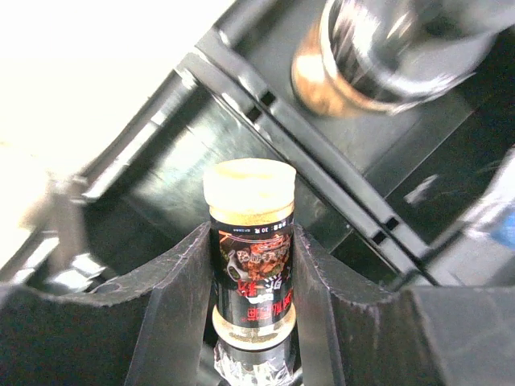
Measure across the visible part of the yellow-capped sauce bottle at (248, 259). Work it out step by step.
True size ≈ 7.7 cm
Edges: (248, 349), (249, 158)
Size in the image = √((249 − 248)² + (349 − 158)²) = 191 px
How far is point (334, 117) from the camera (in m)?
0.21
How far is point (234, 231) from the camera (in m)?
0.12
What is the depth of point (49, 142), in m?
0.22
